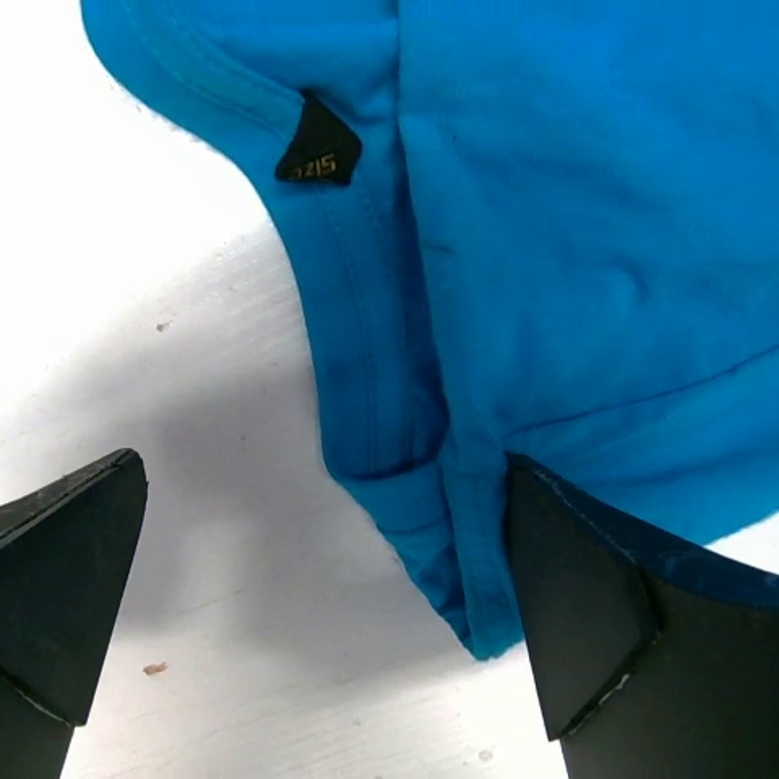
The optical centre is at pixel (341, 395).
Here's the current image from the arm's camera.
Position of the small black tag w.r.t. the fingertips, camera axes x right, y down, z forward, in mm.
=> (2, -65, -22)
